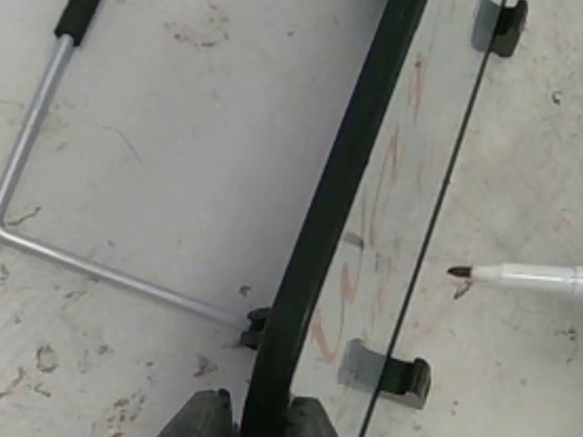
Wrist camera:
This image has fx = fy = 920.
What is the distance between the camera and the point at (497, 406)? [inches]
~14.3in

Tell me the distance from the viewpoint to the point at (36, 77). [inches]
~13.1in

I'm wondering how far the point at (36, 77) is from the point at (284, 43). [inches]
~3.8in

